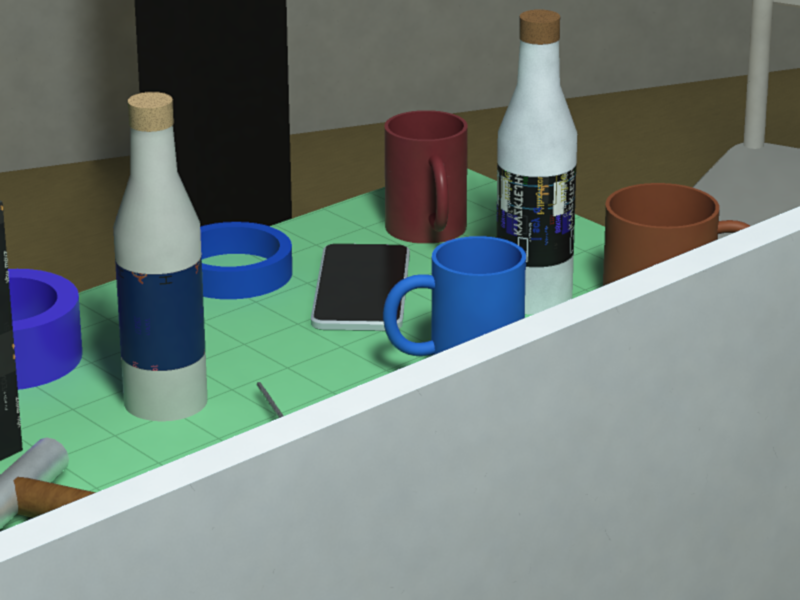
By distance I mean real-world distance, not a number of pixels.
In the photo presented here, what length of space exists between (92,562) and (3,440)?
665 mm

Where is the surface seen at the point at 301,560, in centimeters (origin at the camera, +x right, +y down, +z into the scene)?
(-4.5, 11.8, 111.0)

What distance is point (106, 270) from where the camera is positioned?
4097 mm

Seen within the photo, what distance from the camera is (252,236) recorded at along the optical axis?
197.4cm

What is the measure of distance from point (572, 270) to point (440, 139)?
0.165 metres

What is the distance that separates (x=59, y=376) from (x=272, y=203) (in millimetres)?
1894

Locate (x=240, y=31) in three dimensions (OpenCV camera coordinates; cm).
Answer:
(-23.0, -38.6, 351.8)

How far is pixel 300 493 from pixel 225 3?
8.038ft

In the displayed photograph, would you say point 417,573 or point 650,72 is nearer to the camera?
point 417,573

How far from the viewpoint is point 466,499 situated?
3.851ft

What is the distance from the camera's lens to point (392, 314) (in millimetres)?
1757

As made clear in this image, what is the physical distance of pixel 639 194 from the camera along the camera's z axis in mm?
1904

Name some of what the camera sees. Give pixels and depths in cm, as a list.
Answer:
- bottle (159,274): 167.9 cm

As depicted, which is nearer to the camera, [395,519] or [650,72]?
[395,519]

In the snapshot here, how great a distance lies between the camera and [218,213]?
11.827ft

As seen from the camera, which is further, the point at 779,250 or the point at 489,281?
the point at 489,281

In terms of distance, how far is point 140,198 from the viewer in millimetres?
1667

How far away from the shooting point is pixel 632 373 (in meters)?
1.228
